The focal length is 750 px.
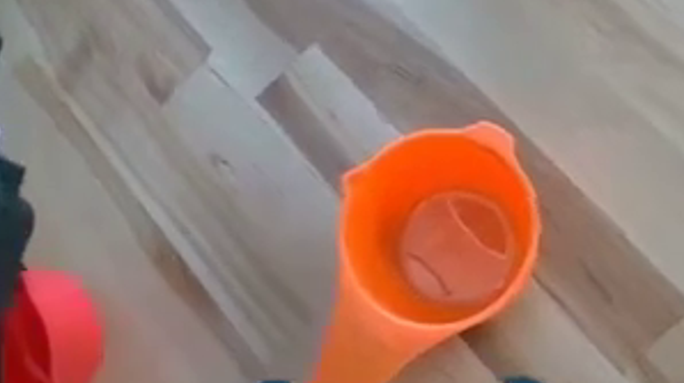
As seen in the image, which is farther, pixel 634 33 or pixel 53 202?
pixel 53 202

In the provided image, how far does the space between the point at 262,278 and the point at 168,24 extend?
0.164 meters

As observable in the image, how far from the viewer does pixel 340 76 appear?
0.404 metres

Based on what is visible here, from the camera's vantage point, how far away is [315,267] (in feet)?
1.259

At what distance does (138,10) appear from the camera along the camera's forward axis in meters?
0.454

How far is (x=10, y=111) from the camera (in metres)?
0.468

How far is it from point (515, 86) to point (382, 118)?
68 millimetres

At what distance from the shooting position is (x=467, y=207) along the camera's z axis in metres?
0.364

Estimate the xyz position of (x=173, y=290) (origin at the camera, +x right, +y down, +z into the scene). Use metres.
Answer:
(-0.093, 0.055, 0.406)

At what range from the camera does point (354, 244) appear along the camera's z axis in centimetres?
33.3

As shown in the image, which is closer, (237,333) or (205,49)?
(237,333)

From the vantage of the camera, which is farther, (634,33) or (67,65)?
(67,65)

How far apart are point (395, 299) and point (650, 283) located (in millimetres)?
115

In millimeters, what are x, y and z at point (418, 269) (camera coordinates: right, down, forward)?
(38, 39, 365)

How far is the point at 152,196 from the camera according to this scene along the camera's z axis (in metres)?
0.424

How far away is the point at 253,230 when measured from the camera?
0.400 m

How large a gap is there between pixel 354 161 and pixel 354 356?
11.4 centimetres

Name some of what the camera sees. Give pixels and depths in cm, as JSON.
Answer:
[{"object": "orange cup", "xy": [437, 258], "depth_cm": 36.4}]
